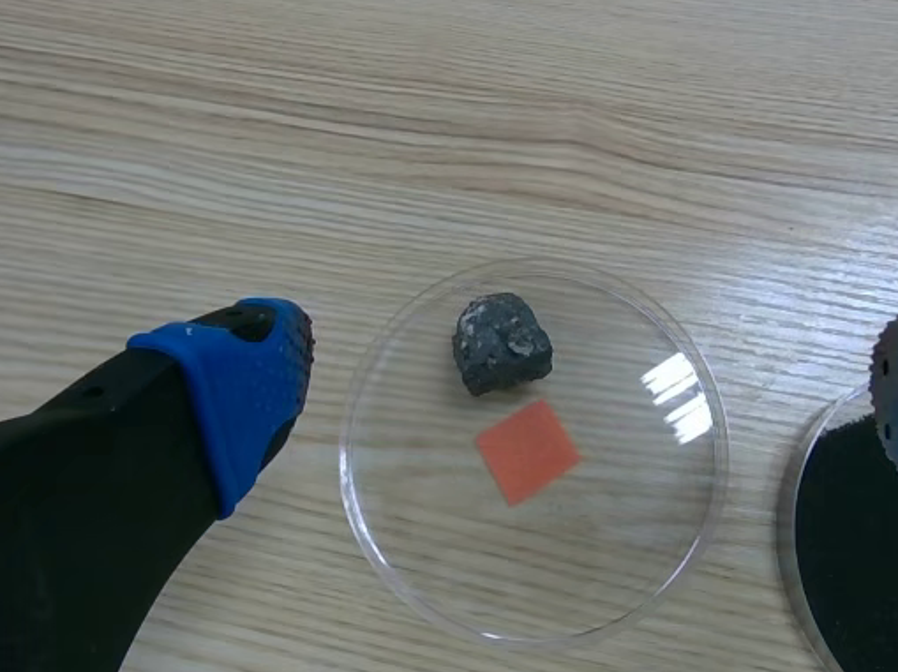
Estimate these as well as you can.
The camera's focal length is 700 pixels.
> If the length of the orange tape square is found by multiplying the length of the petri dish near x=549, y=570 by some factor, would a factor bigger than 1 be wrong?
yes
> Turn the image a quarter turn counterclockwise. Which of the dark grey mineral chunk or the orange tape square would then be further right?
the orange tape square
